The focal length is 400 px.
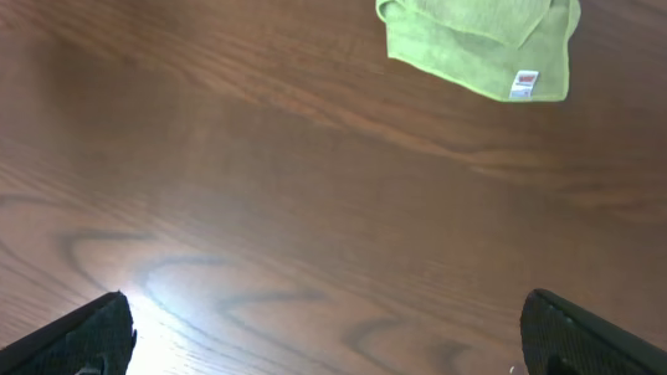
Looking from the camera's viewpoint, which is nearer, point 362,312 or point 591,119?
point 362,312

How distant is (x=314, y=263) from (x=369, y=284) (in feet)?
0.205

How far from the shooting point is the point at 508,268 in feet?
1.442

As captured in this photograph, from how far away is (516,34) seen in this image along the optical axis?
1.495 ft

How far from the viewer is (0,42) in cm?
47.4

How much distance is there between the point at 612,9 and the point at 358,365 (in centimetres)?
51.0

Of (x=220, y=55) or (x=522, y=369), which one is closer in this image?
(x=522, y=369)

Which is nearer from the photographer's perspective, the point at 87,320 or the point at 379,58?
the point at 87,320

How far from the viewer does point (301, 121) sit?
0.462 m

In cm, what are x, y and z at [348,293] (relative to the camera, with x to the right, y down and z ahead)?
(1.6, 11.3, 43.4)

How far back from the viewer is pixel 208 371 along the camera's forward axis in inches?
16.58

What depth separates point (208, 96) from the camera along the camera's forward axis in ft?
1.527

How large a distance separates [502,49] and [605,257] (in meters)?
0.254

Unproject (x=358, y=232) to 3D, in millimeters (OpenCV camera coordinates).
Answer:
(27, 49, 444)

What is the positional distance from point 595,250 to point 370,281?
0.245m

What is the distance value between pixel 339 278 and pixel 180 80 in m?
0.295

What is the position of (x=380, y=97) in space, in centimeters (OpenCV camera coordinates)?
(5.4, -10.5, 46.7)

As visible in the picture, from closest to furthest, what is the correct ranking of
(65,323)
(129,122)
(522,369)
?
(65,323) < (522,369) < (129,122)

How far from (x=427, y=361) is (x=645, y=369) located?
39.6cm

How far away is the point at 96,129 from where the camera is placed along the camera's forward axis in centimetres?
45.8

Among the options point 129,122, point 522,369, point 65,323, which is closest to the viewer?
point 65,323

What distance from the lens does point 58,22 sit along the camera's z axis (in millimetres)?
478

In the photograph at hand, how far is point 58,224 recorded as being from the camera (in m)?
0.442
